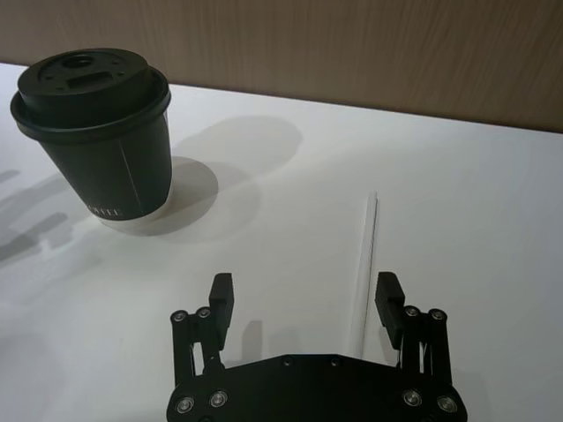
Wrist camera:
### Does the cup at column 97, row 140 appear deeper in the image than the straw at column 364, row 264? (Y/N)
N

### how far away is pixel column 499, row 73 from the camera in this shot
From the lens, pixel column 499, row 73 is about 34.9cm away.

### By how much does the camera's distance to pixel column 409, row 131 exceed its distance to pixel column 86, row 400?
Relative to pixel column 86, row 400, pixel column 409, row 131 is further back by 19.7cm.

